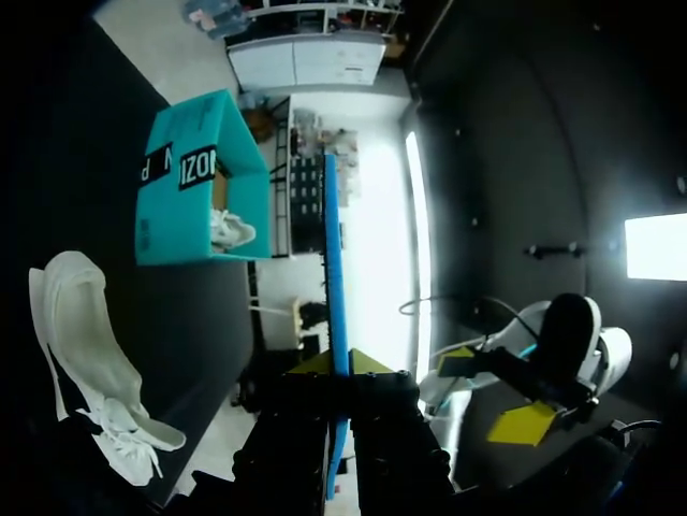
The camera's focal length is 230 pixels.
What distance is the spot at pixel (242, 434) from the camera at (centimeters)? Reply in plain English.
The photo places the spot at pixel (242, 434) at a depth of 183 cm.
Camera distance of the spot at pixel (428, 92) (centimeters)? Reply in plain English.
The camera sees the spot at pixel (428, 92) at a depth of 275 cm.
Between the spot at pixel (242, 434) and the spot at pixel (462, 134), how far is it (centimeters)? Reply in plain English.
From the spot at pixel (462, 134) to the spot at pixel (242, 434) it is 500 cm.
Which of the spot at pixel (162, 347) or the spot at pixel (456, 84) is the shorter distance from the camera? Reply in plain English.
Comparing the spot at pixel (162, 347) with the spot at pixel (456, 84), the nearer to the camera is the spot at pixel (162, 347).
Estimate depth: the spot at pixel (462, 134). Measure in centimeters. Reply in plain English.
Relative to the camera, the spot at pixel (462, 134) sits at a depth of 274 cm.
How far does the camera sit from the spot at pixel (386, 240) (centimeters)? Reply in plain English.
Measured from the camera, the spot at pixel (386, 240) is 329 cm away.
